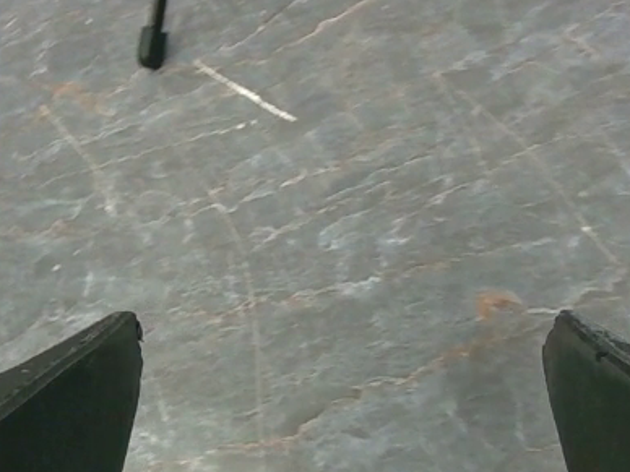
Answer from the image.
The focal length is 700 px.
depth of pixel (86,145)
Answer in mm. 374 mm
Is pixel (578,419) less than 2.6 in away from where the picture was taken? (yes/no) No
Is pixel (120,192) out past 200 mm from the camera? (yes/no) Yes
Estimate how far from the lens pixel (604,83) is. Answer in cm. 32.8 cm
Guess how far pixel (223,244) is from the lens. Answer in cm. 33.7 cm
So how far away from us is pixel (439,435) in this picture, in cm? 28.5 cm
